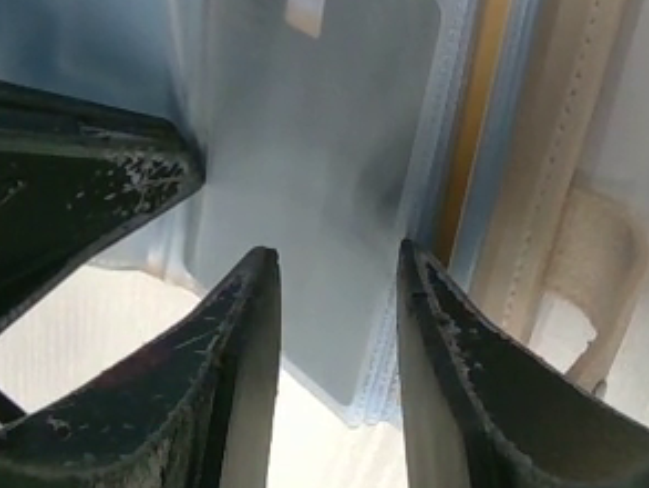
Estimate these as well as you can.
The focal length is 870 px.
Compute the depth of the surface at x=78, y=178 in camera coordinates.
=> 16.5 cm
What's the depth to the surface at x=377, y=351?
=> 17.1 cm
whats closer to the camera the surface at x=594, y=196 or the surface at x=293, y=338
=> the surface at x=594, y=196
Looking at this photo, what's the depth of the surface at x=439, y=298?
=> 11.8 cm
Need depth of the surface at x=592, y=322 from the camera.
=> 14.8 cm
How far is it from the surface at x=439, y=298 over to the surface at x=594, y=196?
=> 3.8 cm
